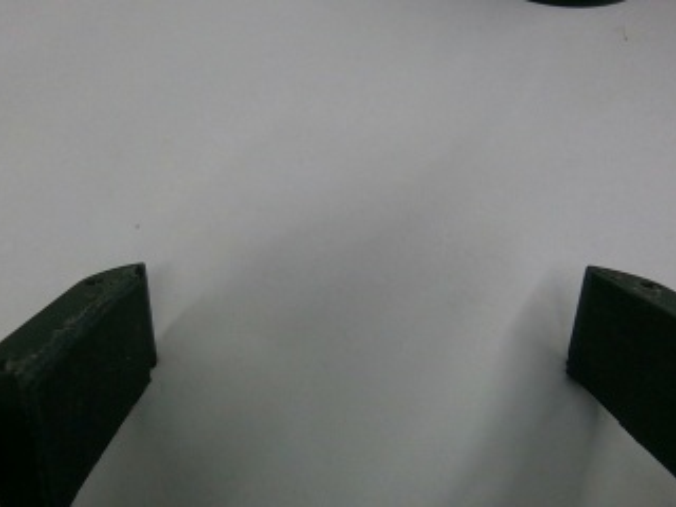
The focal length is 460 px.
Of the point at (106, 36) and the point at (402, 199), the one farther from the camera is the point at (106, 36).
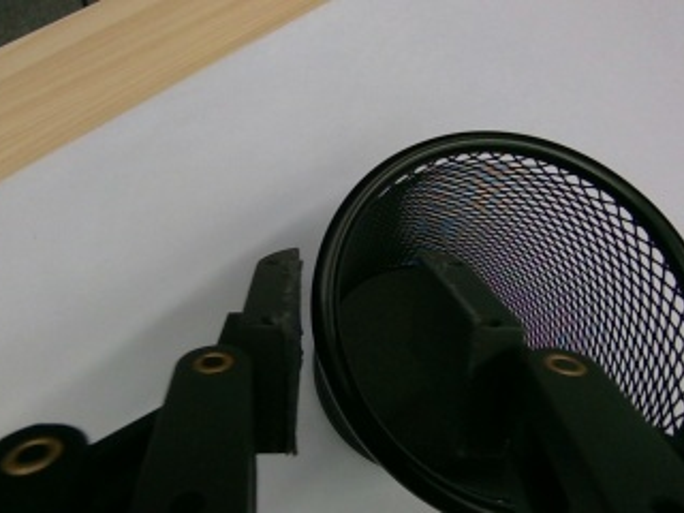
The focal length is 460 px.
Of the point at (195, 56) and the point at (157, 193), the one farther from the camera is the point at (195, 56).
